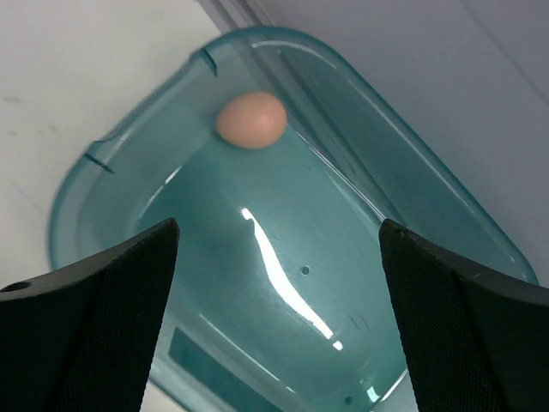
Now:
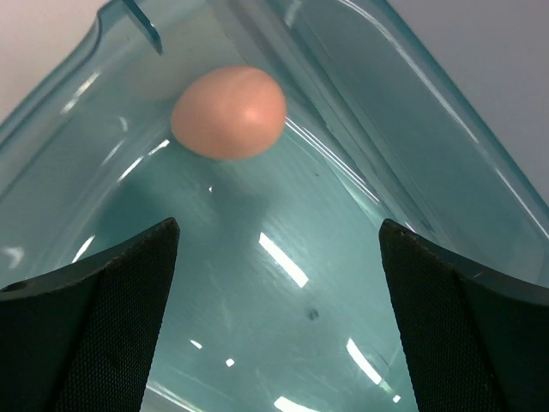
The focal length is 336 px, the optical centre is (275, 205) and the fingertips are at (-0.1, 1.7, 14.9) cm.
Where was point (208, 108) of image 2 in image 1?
[238, 115]
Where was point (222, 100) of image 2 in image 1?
[247, 110]
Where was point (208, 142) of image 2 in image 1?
[239, 134]
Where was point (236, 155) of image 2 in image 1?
[255, 143]
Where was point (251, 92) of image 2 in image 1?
[263, 105]
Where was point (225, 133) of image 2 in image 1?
[248, 129]
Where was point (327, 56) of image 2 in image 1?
[315, 88]
